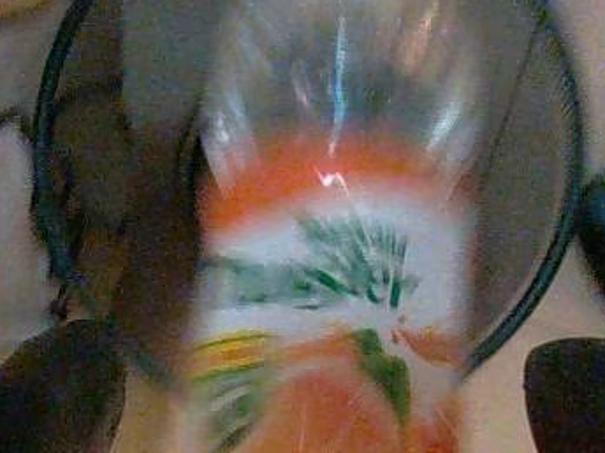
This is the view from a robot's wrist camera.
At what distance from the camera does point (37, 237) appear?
about 0.344 meters

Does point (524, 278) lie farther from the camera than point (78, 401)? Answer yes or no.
yes

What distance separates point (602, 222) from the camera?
about 0.567 meters

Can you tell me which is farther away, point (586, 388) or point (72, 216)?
point (72, 216)

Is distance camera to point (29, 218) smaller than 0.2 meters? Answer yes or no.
no

